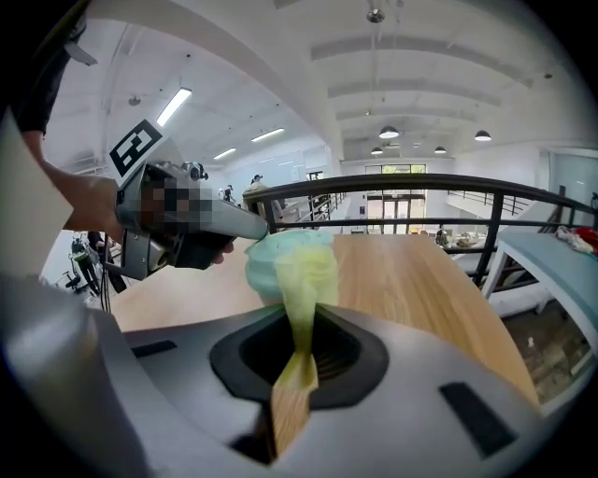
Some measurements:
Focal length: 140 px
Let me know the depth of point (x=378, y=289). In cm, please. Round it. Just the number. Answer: 29
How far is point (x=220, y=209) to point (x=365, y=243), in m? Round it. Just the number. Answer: 0.52
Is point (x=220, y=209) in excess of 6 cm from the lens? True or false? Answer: true
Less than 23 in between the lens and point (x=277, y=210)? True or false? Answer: false
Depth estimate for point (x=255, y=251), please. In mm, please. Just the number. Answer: 132
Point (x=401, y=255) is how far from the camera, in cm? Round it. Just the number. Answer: 40
